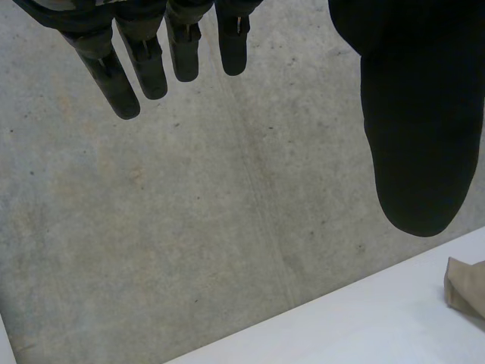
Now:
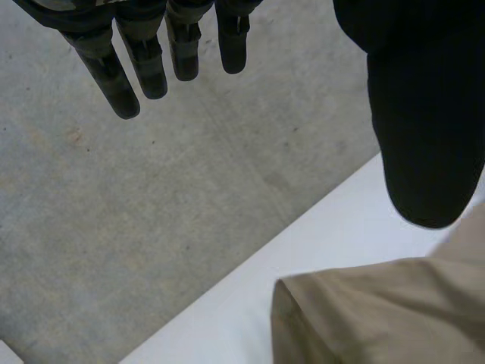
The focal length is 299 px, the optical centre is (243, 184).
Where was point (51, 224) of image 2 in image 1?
[88, 241]
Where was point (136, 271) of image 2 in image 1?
[143, 307]
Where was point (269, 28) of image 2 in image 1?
[325, 131]
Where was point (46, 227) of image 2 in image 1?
[83, 243]
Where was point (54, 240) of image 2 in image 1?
[85, 257]
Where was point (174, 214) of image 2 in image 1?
[194, 266]
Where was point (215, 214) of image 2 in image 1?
[230, 277]
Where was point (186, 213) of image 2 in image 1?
[205, 268]
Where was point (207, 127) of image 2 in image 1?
[247, 198]
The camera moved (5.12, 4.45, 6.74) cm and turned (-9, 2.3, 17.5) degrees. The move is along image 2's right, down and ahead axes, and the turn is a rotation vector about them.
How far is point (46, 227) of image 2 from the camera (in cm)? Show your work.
Same point in image 1: (83, 243)
Lens distortion: small
Without the rotation = (83, 243) rotated by (9, -2.3, -17.5) degrees = (91, 243)
Shift in x = 91 − 46 = 45 px
Pixels from centre = 91 − 243 = -152 px
Depth = (focal length × move right − pixels from centre × move ahead) / shift = (299 × 5.12 − (-152) × 6.74) / 45 = (1530.88 − (-1024.48)) / 45 = 2555.36 / 45 = 56.8 cm
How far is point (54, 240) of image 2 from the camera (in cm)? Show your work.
Same point in image 1: (85, 257)
Lens distortion: small
Without the rotation = (85, 257) rotated by (9, -2.3, -17.5) degrees = (98, 255)
Shift in x = 98 − 54 = 44 px
Pixels from centre = 98 − 243 = -145 px
Depth = (focal length × move right − pixels from centre × move ahead) / shift = (299 × 5.12 − (-145) × 6.74) / 44 = (1530.88 − (-977.3)) / 44 = 2508.18 / 44 = 57.0 cm
